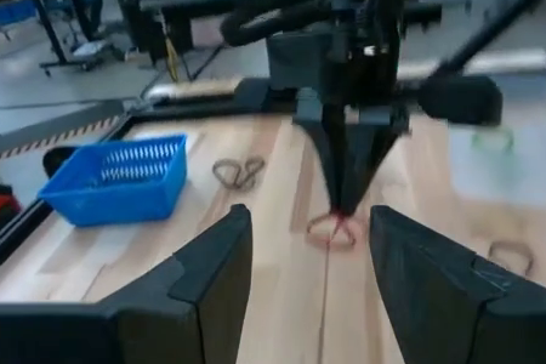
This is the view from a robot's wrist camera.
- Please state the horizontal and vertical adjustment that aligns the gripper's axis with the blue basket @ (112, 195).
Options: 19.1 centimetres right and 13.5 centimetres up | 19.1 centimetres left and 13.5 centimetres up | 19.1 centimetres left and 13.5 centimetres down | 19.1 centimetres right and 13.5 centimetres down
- 19.1 centimetres left and 13.5 centimetres down
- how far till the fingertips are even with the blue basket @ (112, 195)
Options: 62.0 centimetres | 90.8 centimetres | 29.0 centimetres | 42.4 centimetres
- 29.0 centimetres
